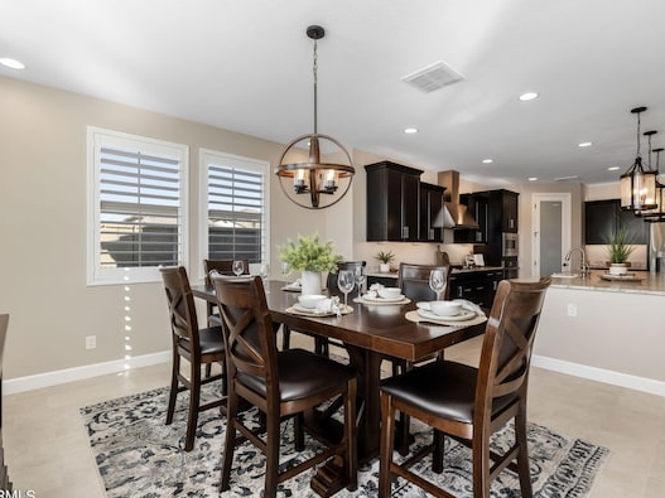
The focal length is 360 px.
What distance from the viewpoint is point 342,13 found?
7.04ft

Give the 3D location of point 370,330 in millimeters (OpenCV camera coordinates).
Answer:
(162, 343, 1497)

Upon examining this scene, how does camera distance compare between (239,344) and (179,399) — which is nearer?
(239,344)

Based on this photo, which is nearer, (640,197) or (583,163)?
(640,197)

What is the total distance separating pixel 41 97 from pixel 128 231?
1310 millimetres

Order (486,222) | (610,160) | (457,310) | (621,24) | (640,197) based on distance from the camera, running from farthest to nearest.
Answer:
(486,222) → (610,160) → (640,197) → (621,24) → (457,310)

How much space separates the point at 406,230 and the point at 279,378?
3896 mm

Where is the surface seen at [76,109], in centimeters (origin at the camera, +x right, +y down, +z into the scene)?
(-233, -128, 340)

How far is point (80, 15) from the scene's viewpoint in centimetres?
226

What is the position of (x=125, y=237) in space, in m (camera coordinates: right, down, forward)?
(-2.04, -0.11, 3.67)

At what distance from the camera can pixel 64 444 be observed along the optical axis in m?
2.30

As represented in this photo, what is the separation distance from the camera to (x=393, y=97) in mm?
3314

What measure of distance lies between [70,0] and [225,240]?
8.44 feet

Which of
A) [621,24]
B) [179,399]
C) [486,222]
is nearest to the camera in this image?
[621,24]

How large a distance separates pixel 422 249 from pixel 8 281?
5200mm

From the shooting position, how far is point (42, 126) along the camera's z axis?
325 cm

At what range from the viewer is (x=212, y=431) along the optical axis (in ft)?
7.86

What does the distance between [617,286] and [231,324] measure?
3458 millimetres

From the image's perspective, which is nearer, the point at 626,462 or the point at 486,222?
the point at 626,462

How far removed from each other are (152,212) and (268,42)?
221 cm

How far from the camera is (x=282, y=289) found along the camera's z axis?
9.43ft

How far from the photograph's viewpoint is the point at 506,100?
330 cm

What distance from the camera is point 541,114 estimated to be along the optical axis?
3.62 m
